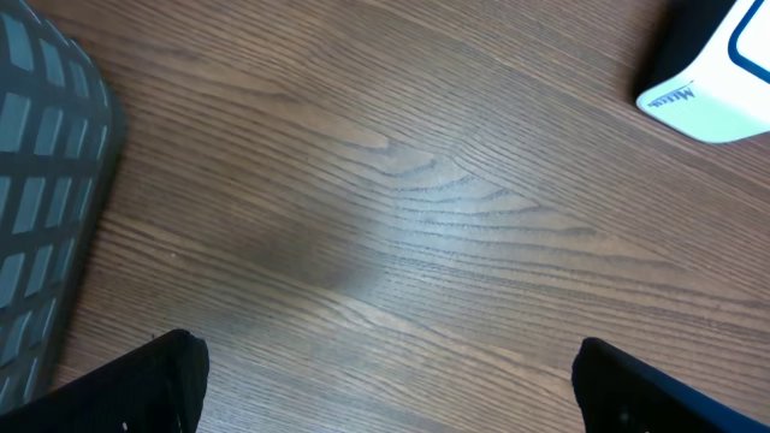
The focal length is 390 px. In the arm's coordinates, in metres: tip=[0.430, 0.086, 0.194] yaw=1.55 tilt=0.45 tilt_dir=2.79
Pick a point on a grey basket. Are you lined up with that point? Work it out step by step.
Grey basket: pixel (63, 128)
Spot straight below the gripper: (344, 253)
Error right in the image ≈ -0.139 m
Error up in the image ≈ 0.073 m
Image right, in the arm's axes = (cos(yaw), sin(yaw)) = (cos(1.55), sin(1.55)) = (0.021, 1.000)
Image up, in the arm's axes = (-sin(yaw), cos(yaw)) = (-1.000, 0.021)
Move = error right × image right + error up × image up = -0.139 × (0.021, 1.000) + 0.073 × (-1.000, 0.021) = (-0.076, -0.137) m
Target = tip + move = (0.430, 0.086) + (-0.076, -0.137) = (0.354, -0.051) m
Distance to move = √((-0.076)² + (-0.137)²) = 0.157 m
Lined up (within 0.02 m)? 0.157 ≥ 0.02, so no
